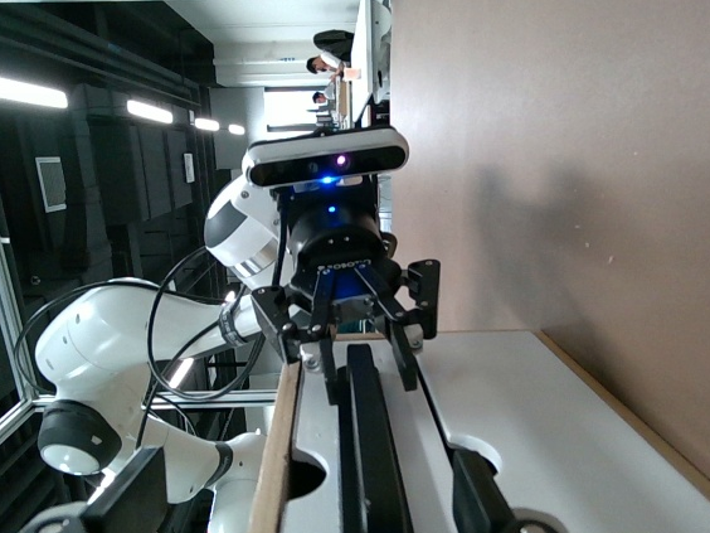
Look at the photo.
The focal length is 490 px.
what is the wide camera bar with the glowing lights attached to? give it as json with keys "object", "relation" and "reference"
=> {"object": "camera bar", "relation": "on", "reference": "robot arm"}
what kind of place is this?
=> it looks like an indoor lab or workshop with a dark ceiling and bright strip lights.
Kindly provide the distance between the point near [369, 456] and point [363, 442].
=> 0.8 centimetres
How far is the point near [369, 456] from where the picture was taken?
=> 17.3 centimetres
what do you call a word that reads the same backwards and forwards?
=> it's called a palindrome.
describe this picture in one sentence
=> a white robot arm with a black gripper and a camera bar on it reaches over to a white panel with wooden edges, with people sitting in the background and the whole view turned sideways.
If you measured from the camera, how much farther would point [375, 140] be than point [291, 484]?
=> 12.1 centimetres
